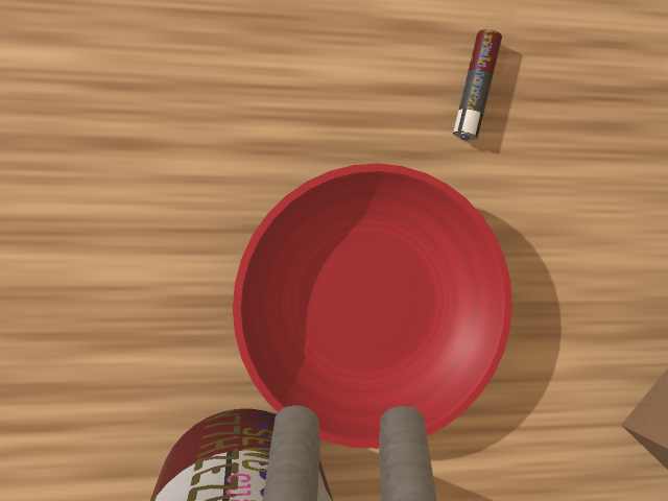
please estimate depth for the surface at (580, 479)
10.2 inches
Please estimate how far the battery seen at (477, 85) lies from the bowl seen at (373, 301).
3.9 inches
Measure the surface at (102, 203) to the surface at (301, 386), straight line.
4.2 inches
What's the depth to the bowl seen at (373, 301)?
9.4 inches
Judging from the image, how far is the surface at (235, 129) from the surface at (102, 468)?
5.7 inches
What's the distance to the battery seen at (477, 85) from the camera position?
9.4 inches
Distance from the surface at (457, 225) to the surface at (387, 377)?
2.7 inches
